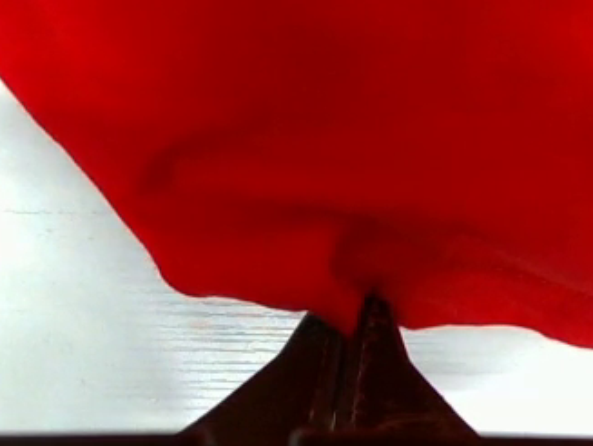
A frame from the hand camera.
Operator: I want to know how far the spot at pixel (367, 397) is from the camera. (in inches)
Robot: 3.6 in.
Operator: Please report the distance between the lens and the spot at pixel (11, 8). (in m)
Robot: 0.103 m.
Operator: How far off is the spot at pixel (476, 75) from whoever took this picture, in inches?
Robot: 4.2 in.
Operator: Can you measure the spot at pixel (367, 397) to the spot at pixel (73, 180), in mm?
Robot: 65 mm.
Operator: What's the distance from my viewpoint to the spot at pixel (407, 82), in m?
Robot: 0.108 m.
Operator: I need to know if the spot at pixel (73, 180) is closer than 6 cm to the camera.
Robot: No.
